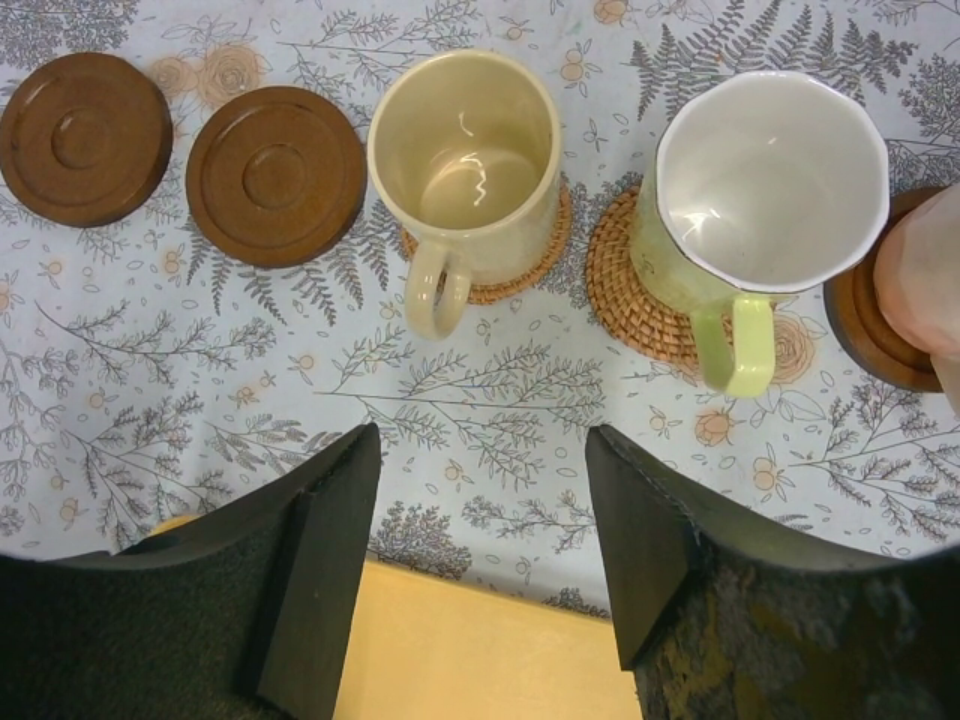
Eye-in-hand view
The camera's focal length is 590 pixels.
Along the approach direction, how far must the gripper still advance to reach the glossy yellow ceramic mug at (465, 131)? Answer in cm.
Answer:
20.1 centimetres.
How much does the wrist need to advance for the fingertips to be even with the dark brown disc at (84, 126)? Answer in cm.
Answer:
26.6 centimetres.
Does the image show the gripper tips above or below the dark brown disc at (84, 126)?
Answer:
Below.
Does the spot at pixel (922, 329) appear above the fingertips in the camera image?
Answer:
Yes.
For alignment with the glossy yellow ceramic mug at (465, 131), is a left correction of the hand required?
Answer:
Yes.
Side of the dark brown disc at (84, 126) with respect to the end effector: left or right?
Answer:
Left.
